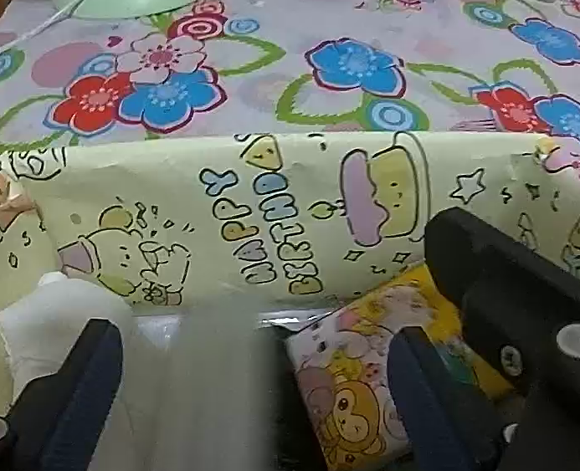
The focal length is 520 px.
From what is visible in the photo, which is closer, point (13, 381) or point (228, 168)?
point (13, 381)

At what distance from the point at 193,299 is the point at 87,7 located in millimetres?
344

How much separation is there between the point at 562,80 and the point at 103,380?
41.8cm

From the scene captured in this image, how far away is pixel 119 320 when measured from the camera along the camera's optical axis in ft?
0.497

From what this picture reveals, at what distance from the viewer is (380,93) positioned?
0.346 m

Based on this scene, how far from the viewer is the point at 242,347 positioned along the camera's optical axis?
0.182 m

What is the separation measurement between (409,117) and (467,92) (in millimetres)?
63

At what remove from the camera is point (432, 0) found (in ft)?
1.505

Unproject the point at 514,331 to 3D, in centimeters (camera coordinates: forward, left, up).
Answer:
(7.2, -3.4, -1.5)

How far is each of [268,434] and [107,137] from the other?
22.4cm

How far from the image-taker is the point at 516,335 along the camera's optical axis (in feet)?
0.235

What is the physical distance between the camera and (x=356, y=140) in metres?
0.158

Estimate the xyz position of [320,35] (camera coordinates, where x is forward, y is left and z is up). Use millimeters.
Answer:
(395, -27, 161)

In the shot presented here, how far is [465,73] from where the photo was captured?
14.58 inches

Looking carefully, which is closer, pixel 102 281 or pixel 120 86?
pixel 102 281

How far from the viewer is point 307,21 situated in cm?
41.1

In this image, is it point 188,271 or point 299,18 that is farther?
point 299,18

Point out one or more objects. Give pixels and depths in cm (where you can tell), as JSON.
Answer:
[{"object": "pale yellow cartoon-printed storage box", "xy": [288, 190], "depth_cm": 16.5}, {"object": "translucent white plastic bag", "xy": [196, 441]}, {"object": "white foam-like block", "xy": [53, 324], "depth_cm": 13.3}]
